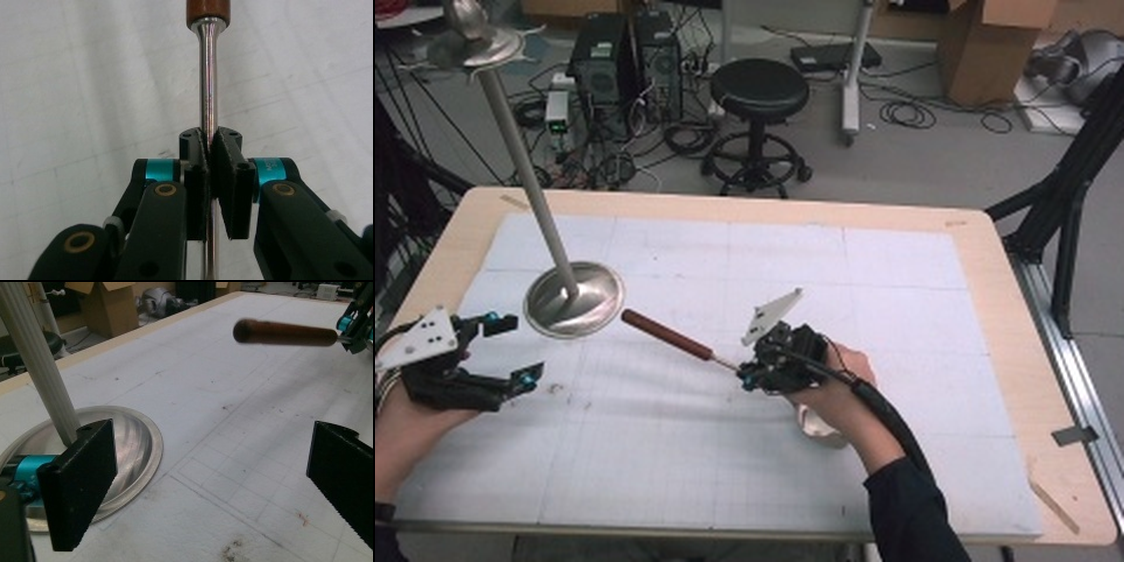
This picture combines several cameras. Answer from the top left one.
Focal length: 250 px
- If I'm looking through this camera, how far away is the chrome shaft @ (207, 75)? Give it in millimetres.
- Roughly 110 millimeters from the viewpoint.
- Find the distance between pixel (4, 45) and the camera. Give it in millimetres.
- Looks like 167 millimeters.
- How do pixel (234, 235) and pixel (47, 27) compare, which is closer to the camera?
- Closer: pixel (234, 235)
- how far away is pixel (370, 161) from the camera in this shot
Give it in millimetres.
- 151 millimeters, roughly.
